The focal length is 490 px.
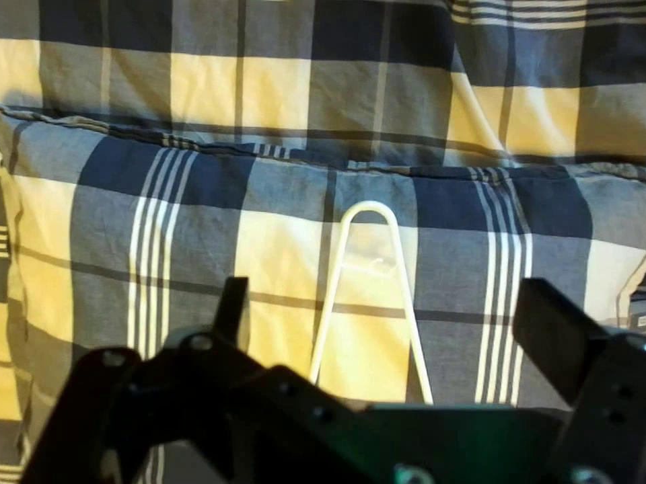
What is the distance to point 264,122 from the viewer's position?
1.783 ft

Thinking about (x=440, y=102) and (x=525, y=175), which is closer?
(x=525, y=175)

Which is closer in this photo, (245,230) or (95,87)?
(245,230)

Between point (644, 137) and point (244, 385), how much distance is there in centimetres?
57.3

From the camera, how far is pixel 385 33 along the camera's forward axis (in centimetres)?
53.1

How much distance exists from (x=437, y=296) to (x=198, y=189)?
0.23 m

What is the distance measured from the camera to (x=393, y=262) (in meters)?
0.42

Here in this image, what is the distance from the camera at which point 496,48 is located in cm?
52.7

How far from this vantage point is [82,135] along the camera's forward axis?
471 mm

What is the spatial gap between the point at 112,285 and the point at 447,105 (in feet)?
1.26

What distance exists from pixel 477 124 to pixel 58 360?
0.49 meters

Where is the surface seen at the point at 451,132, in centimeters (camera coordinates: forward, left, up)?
(54.2, -13.6, 11.8)

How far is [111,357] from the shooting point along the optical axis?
10.3 centimetres

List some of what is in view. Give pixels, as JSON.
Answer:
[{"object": "hanger", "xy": [332, 296]}]

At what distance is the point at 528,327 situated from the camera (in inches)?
6.15

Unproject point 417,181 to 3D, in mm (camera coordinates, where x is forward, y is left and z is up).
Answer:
(475, -89, 57)

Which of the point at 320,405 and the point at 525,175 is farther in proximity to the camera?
the point at 525,175

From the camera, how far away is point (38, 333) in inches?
18.29
